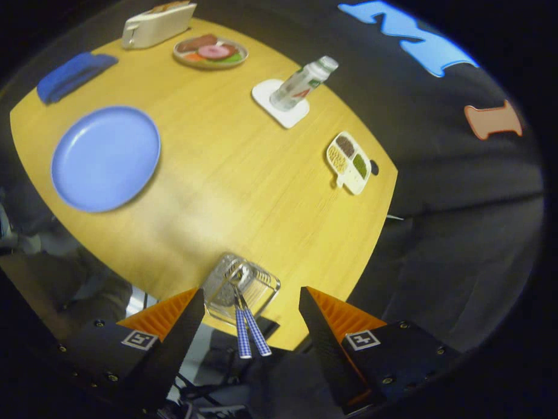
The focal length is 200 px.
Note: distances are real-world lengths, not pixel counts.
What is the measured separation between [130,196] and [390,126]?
0.717m

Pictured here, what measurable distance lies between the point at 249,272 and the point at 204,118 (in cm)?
33.2

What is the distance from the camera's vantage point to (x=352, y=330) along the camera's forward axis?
8.1 centimetres

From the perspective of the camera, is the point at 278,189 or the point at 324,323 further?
the point at 278,189

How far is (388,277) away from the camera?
1.928 feet

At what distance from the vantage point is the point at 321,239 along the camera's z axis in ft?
1.310

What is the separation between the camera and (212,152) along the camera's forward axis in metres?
0.315

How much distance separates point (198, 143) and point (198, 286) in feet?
0.918

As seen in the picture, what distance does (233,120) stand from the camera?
0.342 m

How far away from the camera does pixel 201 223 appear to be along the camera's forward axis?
0.291m

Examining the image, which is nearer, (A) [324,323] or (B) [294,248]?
(A) [324,323]

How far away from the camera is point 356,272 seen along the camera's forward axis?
17.70 inches

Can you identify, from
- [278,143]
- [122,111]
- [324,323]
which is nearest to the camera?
[324,323]

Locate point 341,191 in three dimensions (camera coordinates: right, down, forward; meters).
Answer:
(0.148, -0.048, 0.445)

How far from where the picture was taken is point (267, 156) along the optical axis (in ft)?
1.199

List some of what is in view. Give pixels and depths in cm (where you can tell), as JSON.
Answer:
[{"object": "bottle", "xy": [302, 84], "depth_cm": 29.5}, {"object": "divided dish", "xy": [350, 162], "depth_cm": 46.0}, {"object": "folded blue cloth", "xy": [72, 75]}, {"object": "white coaster", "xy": [287, 116], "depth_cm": 39.5}, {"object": "blue plate", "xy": [105, 158], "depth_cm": 21.4}, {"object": "toaster", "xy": [159, 25]}]

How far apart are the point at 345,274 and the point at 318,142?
14.35 inches

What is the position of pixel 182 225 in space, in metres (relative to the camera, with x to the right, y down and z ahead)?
(-0.148, 0.029, 0.276)
